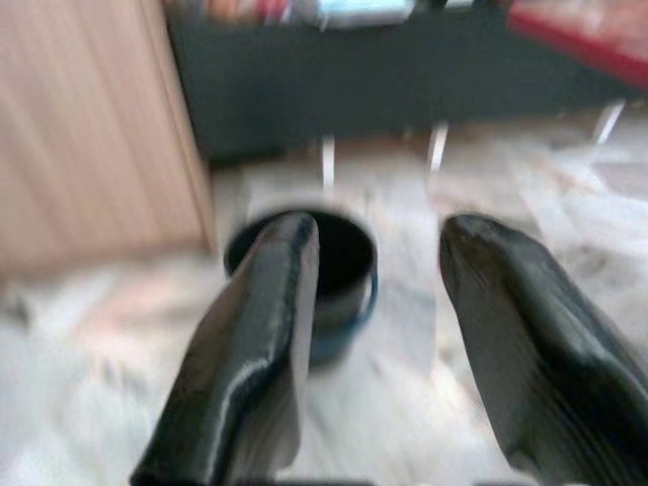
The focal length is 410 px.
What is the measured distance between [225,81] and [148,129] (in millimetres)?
234

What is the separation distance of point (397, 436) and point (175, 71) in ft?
2.967

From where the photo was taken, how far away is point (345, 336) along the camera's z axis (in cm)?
78.3

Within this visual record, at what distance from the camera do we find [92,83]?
789mm

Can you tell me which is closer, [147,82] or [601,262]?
[147,82]

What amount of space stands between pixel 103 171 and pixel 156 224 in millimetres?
178

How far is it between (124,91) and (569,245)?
1186 mm

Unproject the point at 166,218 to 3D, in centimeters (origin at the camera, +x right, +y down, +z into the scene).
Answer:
(-38.8, -4.7, 102.2)

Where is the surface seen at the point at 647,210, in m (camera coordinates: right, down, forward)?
(1.001, -0.083, 1.264)

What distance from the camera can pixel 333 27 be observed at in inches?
37.81

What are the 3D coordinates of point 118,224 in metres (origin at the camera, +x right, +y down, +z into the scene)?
(-0.496, -0.031, 1.000)

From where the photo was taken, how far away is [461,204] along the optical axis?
1308 mm

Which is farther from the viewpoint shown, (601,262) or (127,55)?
(601,262)

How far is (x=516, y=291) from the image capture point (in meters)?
0.067

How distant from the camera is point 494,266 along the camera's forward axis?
2.88 inches

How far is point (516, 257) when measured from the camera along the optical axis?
0.233 ft

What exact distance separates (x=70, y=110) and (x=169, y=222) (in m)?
0.327

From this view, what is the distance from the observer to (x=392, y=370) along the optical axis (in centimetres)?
90.1

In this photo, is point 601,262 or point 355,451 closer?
point 355,451

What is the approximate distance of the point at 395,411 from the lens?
0.839 m

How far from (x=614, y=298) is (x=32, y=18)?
4.452ft
